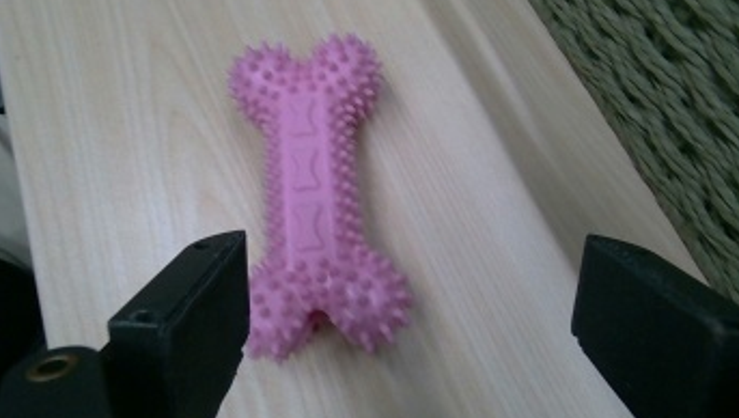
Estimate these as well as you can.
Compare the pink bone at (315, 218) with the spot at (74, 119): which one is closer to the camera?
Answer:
pink bone at (315, 218)
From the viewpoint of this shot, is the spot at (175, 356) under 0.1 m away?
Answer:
Yes
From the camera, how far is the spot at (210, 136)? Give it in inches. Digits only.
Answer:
8
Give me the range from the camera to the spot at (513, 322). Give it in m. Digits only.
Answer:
0.16
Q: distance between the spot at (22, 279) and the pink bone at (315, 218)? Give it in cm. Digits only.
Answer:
22
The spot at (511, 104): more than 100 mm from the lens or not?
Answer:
Yes
